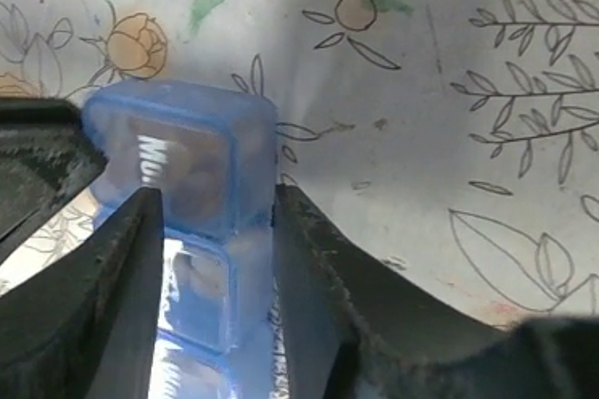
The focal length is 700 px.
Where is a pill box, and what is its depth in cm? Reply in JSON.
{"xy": [184, 134], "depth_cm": 13.8}
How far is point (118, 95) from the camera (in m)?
0.150
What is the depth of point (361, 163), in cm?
14.6
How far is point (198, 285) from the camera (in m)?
0.149
